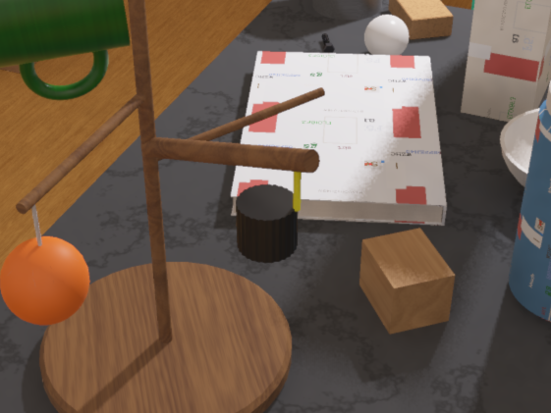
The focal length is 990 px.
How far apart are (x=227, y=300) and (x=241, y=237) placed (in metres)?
0.17

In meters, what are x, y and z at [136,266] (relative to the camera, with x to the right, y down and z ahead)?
(-0.091, 0.039, 0.646)

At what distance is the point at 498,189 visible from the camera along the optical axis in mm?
741

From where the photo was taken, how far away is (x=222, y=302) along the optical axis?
61.8 centimetres

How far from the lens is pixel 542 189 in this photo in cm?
57.9

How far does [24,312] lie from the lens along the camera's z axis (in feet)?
1.41

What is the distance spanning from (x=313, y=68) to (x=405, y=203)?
20.6 cm

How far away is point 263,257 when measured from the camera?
458 mm

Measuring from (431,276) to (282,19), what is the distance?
1.455 ft

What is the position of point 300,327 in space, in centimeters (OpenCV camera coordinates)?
(1.5, 7.6, 62.1)

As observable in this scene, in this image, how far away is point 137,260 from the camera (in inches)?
26.50

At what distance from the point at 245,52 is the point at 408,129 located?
0.693 feet

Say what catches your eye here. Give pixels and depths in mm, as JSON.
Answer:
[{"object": "ball", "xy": [44, 281], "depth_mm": 424}, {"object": "book", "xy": [352, 135], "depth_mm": 768}]

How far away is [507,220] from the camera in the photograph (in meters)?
0.71

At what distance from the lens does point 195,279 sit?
63.6cm
